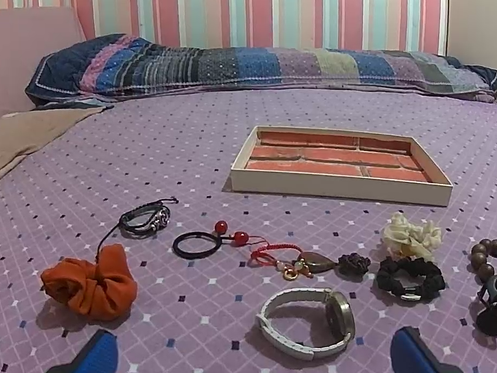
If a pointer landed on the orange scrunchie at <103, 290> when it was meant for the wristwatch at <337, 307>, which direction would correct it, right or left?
right
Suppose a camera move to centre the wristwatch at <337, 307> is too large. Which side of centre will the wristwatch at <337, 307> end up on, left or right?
left
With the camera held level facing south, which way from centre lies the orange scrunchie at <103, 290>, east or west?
east
